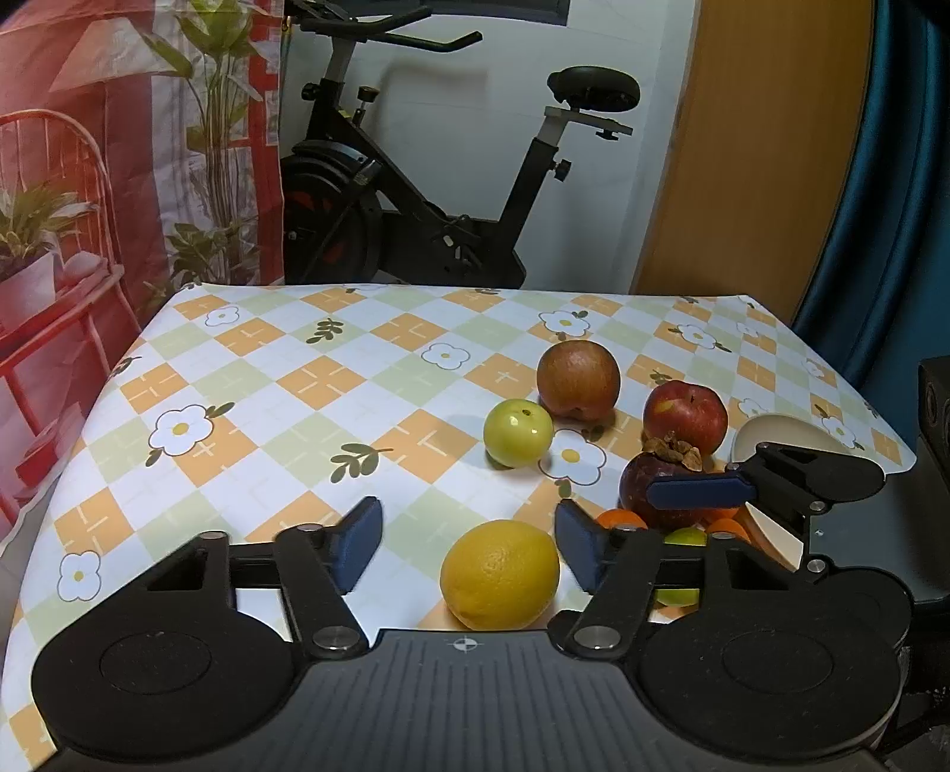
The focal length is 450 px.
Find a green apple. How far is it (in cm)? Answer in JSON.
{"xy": [518, 432], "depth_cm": 27.6}
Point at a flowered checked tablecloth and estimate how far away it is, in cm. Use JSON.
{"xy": [297, 380], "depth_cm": 34.2}
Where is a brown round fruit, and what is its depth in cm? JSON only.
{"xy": [578, 377], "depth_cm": 31.0}
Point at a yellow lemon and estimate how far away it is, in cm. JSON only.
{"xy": [500, 575], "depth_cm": 18.3}
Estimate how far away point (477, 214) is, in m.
1.254
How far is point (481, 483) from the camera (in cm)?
28.5
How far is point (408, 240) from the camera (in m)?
1.088
